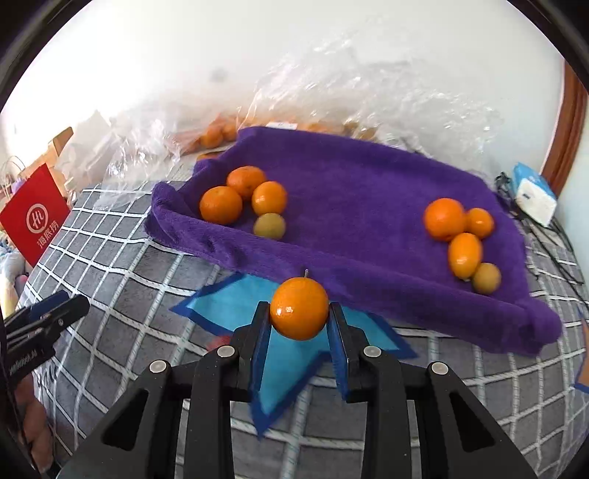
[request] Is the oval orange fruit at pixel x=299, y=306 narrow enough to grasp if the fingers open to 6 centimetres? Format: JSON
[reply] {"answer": true}
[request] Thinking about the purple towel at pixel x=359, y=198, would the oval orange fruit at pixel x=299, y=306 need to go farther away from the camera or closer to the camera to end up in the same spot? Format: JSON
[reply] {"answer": "farther"}
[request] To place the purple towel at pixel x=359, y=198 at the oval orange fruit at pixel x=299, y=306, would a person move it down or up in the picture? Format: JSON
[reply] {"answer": "down"}
